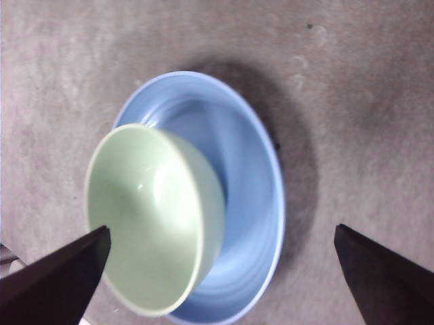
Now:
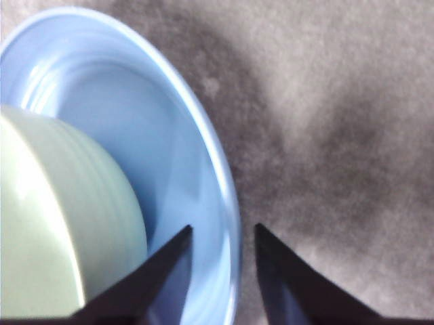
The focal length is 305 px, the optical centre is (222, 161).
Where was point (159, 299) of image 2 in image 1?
on the gripper
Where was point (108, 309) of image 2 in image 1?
on the gripper
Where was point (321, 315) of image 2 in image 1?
on the gripper
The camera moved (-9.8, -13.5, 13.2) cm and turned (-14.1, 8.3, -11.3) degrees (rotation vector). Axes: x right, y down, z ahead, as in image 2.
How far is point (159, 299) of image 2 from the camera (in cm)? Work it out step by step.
Match in image 1: it moves with the camera, so can't triangulate
Depth by eye ~ 7.9 cm
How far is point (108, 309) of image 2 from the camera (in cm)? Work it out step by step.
Match in image 1: it moves with the camera, so can't triangulate
Depth by eye ~ 6.9 cm
